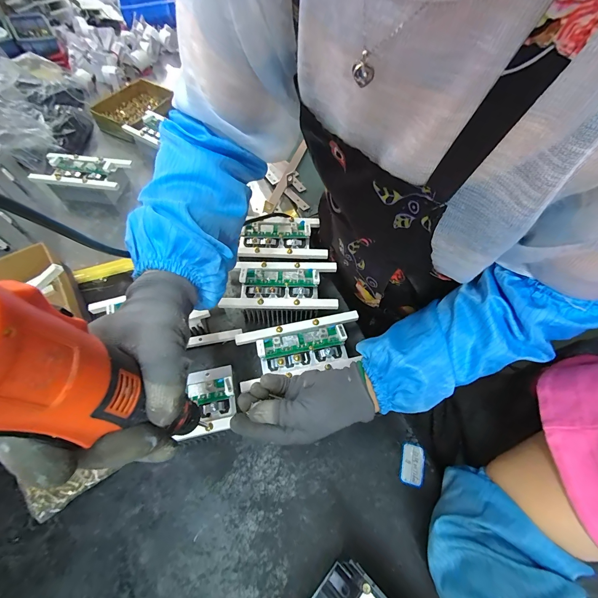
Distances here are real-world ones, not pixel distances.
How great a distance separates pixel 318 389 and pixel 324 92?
276 millimetres

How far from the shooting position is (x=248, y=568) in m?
0.336

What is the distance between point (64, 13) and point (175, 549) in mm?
1547

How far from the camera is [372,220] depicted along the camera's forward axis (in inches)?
10.81

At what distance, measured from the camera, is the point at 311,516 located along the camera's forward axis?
0.361 meters

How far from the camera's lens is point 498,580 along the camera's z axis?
23.1 centimetres

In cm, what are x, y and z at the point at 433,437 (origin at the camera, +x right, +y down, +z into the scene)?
(23.9, 24.6, 52.8)

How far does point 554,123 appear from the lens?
0.464ft

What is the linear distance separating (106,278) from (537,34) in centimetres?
60.2

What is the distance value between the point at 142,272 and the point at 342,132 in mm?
194

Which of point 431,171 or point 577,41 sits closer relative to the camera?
point 577,41

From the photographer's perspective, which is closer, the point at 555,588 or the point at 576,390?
the point at 555,588

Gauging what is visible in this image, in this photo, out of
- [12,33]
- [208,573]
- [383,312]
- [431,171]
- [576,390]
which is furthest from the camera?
[12,33]

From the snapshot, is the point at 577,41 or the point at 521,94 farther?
the point at 521,94

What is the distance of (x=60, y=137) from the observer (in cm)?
68.7

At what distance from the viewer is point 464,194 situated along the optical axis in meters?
0.197

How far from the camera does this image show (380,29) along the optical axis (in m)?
0.151

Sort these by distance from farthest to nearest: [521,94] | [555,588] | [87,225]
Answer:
[87,225] > [555,588] > [521,94]

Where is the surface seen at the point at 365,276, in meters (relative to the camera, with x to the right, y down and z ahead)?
(0.095, -0.032, 0.425)

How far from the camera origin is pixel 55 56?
0.865 metres

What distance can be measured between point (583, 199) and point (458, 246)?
73mm

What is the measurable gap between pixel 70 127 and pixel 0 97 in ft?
0.390

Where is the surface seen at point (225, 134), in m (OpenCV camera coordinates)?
(-0.072, -0.162, 0.292)
